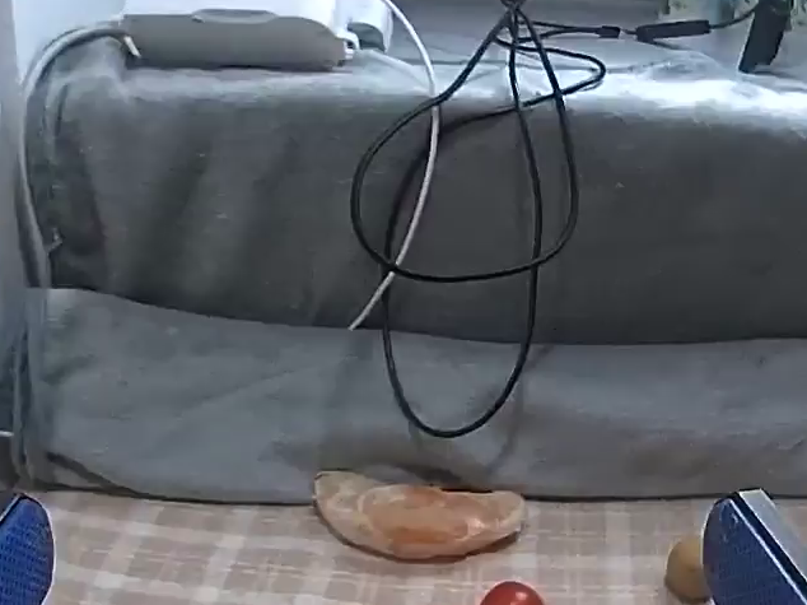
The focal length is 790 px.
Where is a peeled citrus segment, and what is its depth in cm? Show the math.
Position in the image: (410, 524)
Edges: (317, 508), (516, 533)
Size in the image = √((516 − 317)² + (533 − 508)²) = 201 px
Actual size ≈ 9.9 cm
Depth = focal length × actual size / size in the image = 790 × 9.9 / 201 = 38.9 cm
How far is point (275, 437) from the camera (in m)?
0.399
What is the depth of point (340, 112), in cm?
38.7
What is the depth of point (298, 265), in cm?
42.4
